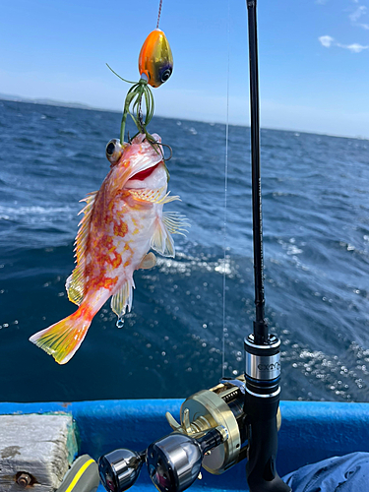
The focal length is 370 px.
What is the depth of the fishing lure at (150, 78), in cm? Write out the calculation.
Opposite edges: (159, 29), (122, 143)
Actual size ≈ 6.7 cm
Size in the image = √((159 − 122)² + (143 − 29)²) = 120 px
Depth = focal length × actual size ÷ size in the image = 370 × 6.7 ÷ 120 = 20.7 cm
